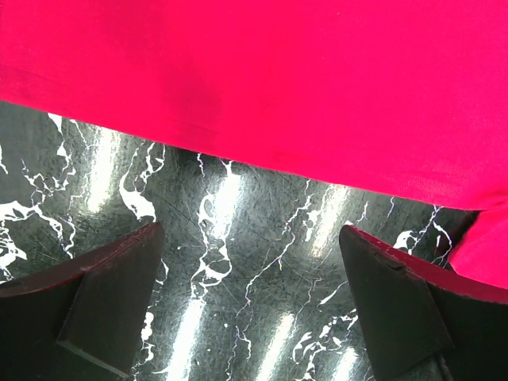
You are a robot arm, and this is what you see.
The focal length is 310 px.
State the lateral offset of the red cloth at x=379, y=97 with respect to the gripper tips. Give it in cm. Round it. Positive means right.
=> 9
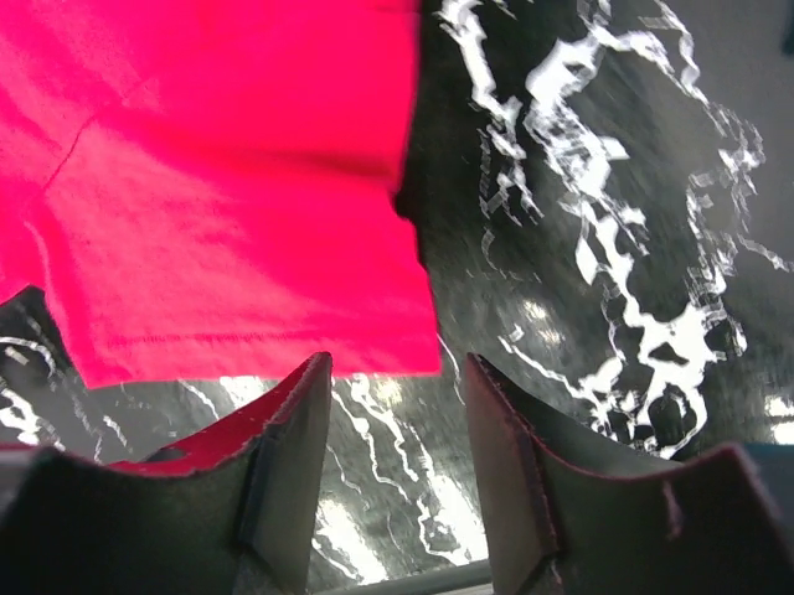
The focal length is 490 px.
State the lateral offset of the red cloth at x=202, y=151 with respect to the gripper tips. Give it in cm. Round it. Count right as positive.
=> -7
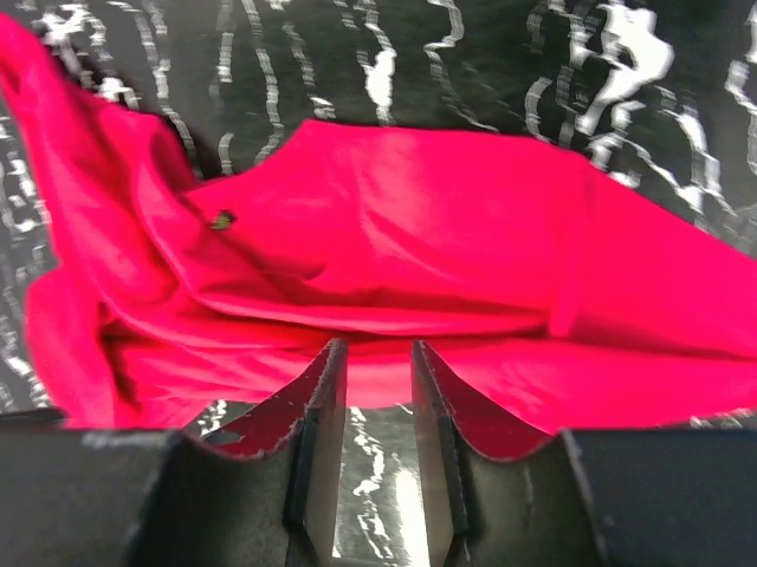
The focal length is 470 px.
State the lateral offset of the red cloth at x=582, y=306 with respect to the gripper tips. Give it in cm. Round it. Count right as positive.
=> 11
